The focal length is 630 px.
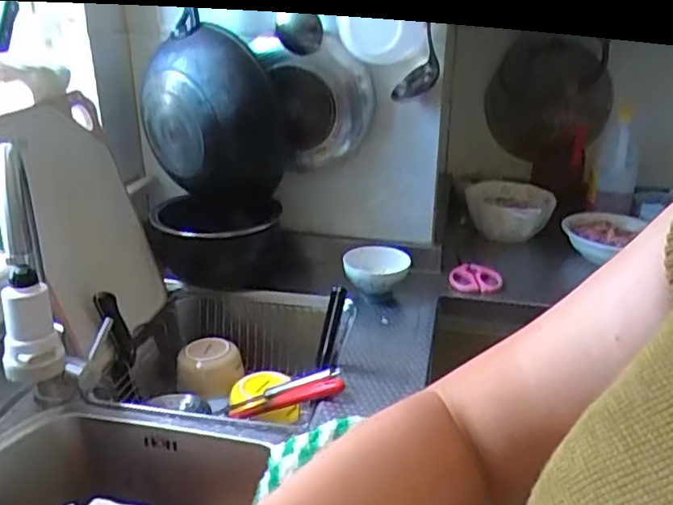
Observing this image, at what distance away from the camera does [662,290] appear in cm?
26.7

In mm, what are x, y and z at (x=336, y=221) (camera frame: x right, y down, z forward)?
(-1, -58, 1176)

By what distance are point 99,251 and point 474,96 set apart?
0.831 metres

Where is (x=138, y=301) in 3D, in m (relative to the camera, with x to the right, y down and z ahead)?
(-0.342, 0.084, 1.095)

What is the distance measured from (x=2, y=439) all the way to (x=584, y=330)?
0.721 metres

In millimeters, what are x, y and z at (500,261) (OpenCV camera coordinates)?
(319, 18, 1232)

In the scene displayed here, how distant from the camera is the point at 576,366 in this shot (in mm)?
293

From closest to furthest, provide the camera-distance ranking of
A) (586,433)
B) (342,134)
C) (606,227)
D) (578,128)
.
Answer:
(586,433) < (342,134) < (606,227) < (578,128)

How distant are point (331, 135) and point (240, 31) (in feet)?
0.722

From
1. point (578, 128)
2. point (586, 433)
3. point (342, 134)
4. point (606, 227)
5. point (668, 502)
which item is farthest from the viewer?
point (578, 128)

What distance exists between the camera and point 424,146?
48.93 inches

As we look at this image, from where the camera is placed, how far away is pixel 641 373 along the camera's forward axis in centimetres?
23.2

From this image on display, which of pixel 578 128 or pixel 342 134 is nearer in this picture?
pixel 342 134

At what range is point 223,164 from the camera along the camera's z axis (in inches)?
42.27

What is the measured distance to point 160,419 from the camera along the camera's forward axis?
0.808 meters

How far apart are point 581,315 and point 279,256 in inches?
33.21

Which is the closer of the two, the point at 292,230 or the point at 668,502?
the point at 668,502

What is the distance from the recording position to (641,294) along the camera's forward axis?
274 mm

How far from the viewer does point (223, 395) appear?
1.019 metres

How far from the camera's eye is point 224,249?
3.437 ft

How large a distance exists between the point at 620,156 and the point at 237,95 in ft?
2.584

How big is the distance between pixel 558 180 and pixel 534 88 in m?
0.200

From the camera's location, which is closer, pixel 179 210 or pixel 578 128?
pixel 179 210
